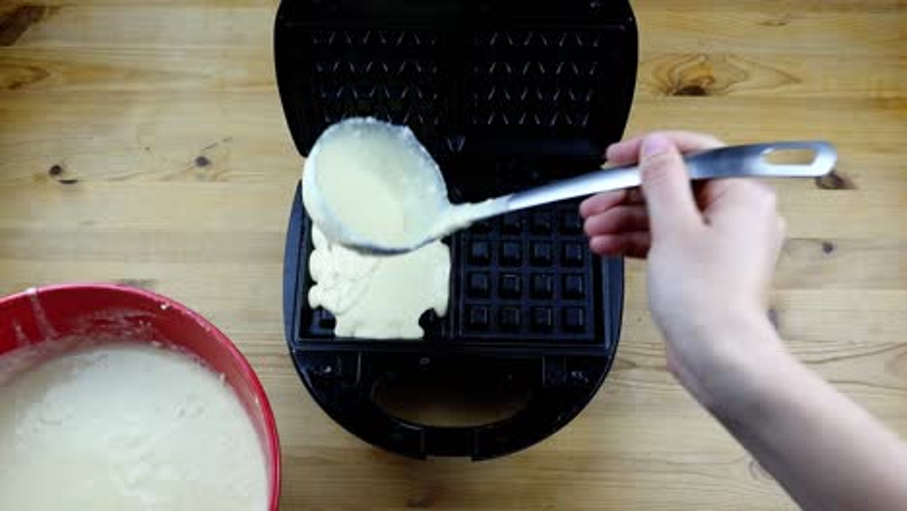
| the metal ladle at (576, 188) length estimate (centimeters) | 29.2 |
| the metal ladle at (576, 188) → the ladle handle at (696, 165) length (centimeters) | 7.2 |
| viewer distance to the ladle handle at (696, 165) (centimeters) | 86.0 |
